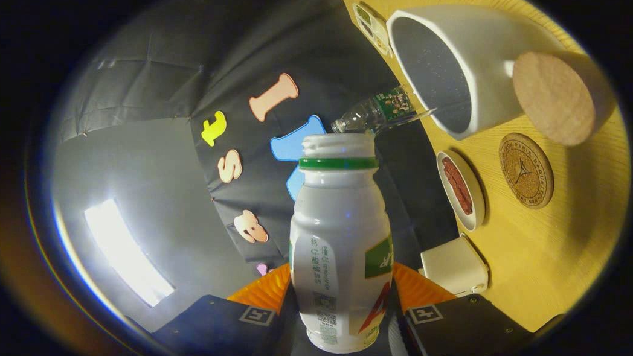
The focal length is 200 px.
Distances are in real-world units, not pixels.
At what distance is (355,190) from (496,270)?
357mm

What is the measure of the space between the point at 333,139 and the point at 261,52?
3.502ft

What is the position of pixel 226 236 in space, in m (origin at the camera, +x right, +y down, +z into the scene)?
(-0.620, 0.439, 1.194)

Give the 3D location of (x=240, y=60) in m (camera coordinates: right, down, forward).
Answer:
(-0.450, -0.733, 0.842)

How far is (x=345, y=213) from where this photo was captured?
7.8 centimetres

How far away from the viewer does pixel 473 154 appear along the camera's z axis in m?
0.214

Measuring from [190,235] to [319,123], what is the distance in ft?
4.527

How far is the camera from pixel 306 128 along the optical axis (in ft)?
2.892

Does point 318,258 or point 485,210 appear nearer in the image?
point 318,258

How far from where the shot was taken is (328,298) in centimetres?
8.1

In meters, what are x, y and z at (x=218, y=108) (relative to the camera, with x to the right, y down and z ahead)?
(-0.636, -0.498, 1.073)

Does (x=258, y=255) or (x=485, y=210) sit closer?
(x=485, y=210)

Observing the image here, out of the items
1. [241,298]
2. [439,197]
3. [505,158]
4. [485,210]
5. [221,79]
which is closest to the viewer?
[241,298]

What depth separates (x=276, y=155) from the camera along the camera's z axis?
952mm

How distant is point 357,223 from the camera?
0.254 feet

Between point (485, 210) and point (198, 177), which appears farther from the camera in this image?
point (198, 177)

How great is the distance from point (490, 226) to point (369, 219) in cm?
29.1

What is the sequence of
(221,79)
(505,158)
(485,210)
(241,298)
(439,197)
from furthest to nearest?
(221,79)
(439,197)
(485,210)
(505,158)
(241,298)

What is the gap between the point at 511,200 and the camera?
0.446 ft

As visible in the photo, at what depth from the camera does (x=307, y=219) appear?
0.083 meters

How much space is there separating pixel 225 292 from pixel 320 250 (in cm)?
175.8

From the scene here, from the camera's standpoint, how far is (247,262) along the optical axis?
45.31 inches

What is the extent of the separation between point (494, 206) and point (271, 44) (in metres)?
1.114
